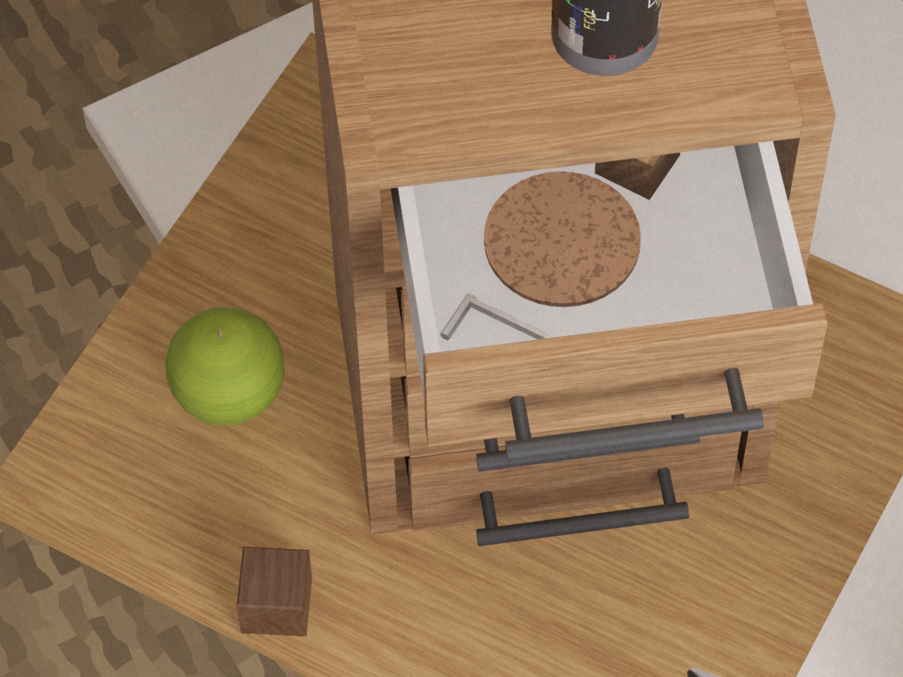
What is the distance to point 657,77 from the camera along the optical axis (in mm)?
1493

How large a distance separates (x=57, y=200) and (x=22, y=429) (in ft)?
0.858

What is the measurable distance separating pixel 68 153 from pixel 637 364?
147.0cm

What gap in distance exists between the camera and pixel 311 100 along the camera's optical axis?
78.75 inches

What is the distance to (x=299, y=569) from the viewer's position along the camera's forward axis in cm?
176.3

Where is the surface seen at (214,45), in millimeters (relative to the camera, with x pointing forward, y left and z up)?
(2888, 245, 304)

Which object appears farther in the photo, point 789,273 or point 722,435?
point 722,435

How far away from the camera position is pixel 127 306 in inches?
75.31

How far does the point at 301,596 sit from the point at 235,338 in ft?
0.592

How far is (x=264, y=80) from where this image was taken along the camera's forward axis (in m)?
2.010

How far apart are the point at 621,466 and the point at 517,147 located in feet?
1.158

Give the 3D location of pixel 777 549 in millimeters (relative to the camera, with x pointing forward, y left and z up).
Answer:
(1815, -212, -137)

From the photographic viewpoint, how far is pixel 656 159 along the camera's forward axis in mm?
1541

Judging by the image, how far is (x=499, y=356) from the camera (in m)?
1.428

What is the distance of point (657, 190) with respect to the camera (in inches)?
61.92

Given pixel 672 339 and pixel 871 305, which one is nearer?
pixel 672 339

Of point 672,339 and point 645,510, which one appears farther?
point 645,510

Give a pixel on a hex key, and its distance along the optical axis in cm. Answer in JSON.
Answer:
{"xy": [492, 313], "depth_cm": 152.7}
